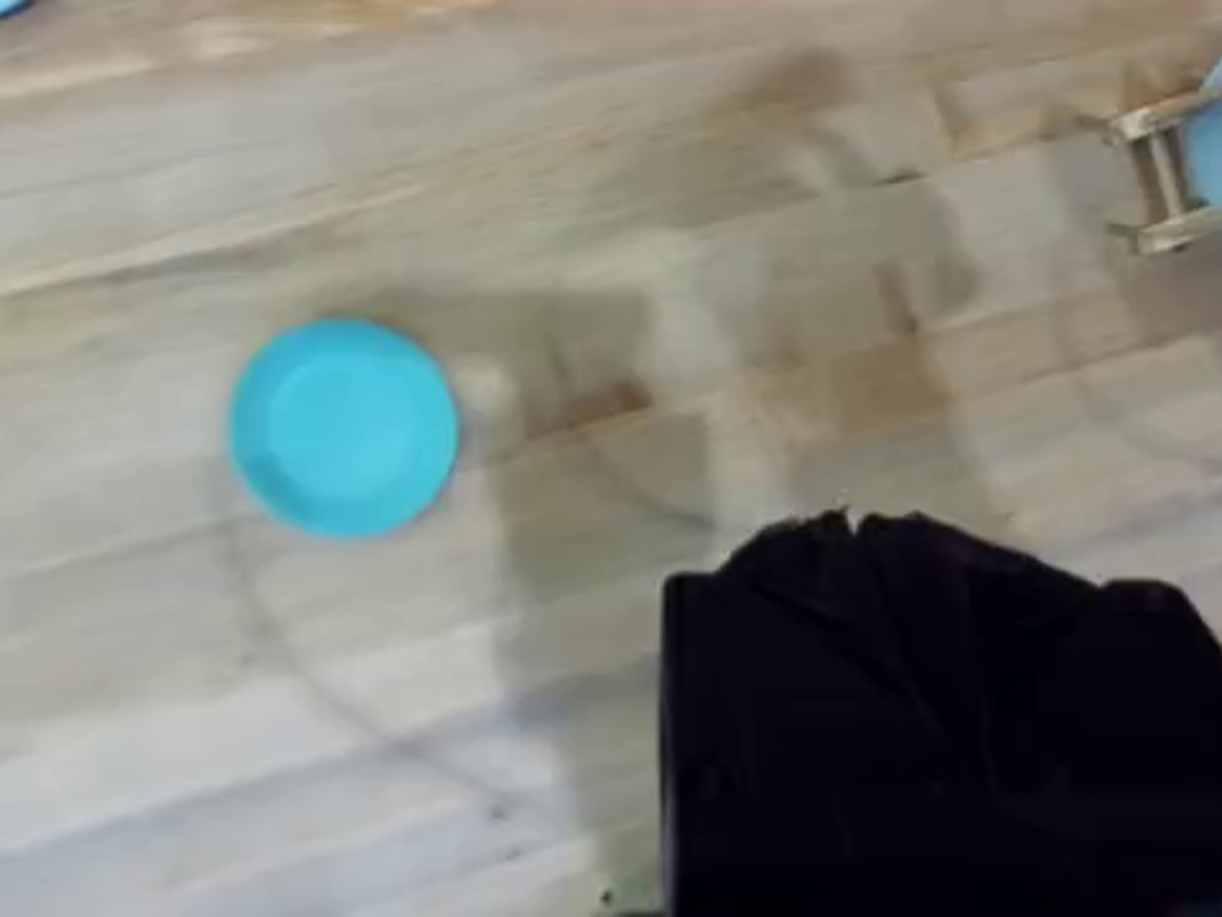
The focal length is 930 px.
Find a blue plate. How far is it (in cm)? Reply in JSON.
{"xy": [339, 408], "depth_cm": 49.0}
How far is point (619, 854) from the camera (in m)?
0.538
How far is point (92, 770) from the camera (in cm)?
48.7
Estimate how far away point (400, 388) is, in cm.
49.3
